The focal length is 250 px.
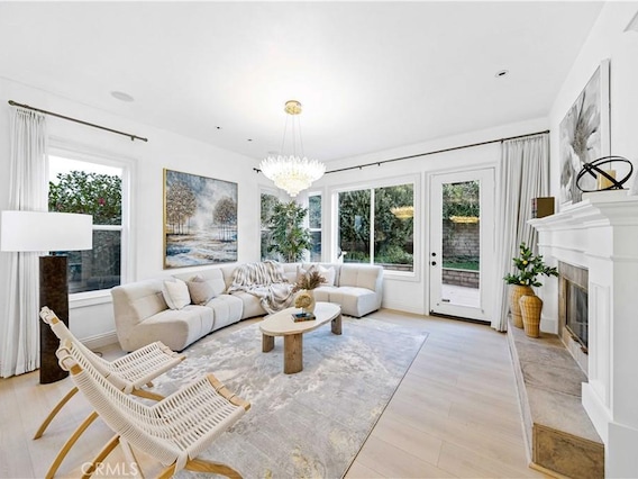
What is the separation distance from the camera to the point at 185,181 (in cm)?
411

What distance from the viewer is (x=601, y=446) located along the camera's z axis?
131cm

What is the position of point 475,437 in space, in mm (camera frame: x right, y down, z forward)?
(1065, 1342, 1688)

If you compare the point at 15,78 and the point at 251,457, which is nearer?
the point at 251,457

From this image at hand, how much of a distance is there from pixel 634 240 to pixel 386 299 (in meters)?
3.70

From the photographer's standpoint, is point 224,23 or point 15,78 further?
point 15,78

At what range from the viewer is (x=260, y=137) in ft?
13.5

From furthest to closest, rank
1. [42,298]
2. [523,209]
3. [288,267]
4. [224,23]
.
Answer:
[288,267]
[523,209]
[42,298]
[224,23]

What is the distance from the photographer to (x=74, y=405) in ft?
6.75

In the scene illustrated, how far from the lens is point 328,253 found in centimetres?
557

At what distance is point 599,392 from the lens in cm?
142

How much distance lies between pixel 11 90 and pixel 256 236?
3.57m

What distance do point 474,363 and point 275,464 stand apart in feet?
7.39

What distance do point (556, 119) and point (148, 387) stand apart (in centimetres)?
506

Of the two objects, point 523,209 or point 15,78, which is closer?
point 15,78

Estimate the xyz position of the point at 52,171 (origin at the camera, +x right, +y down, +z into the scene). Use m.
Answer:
(-3.08, -0.79, 2.95)

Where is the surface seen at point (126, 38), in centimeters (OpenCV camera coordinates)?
(-155, -162, 205)

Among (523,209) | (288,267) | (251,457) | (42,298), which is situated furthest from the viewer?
(288,267)

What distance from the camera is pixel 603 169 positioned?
1.71 meters

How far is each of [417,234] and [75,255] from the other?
193 inches

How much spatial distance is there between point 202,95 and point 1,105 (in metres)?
1.89

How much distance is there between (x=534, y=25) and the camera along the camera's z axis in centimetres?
188

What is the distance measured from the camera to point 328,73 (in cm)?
244
